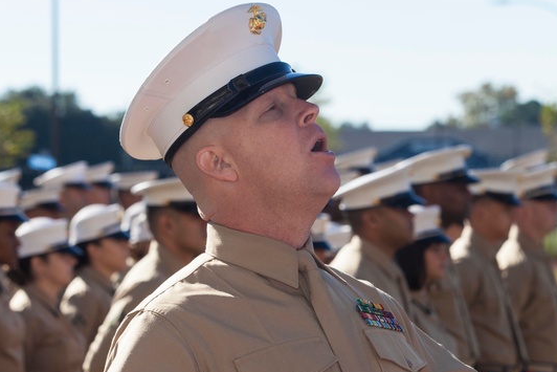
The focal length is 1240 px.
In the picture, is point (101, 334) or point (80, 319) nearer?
point (101, 334)

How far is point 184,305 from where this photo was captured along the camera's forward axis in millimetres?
2479

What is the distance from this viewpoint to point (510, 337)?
7565mm

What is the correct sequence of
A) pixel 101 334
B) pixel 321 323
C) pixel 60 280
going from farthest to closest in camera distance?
1. pixel 60 280
2. pixel 101 334
3. pixel 321 323

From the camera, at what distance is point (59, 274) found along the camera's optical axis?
7.13 m

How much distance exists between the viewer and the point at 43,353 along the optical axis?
22.5ft

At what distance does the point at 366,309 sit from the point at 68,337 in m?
4.49

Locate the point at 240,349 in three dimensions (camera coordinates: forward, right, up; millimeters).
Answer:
(2436, -75, -319)

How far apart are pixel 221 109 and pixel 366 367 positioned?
614 millimetres

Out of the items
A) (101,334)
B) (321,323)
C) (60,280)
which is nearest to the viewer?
(321,323)

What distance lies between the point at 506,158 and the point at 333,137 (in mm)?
9308

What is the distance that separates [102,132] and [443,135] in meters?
9.32

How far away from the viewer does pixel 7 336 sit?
636cm

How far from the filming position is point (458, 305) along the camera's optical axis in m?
7.16

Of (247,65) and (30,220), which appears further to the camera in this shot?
(30,220)

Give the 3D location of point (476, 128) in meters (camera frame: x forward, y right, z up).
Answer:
(62.03, 9.93, 2.88)

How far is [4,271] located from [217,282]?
5739mm

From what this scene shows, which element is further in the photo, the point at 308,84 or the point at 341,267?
the point at 341,267

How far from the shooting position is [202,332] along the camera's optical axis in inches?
95.9

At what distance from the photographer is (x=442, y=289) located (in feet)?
23.6

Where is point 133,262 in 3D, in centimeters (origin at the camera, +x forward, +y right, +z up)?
(867, -100, -53)

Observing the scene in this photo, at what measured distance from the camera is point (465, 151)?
7658 mm

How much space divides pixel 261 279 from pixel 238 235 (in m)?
0.11
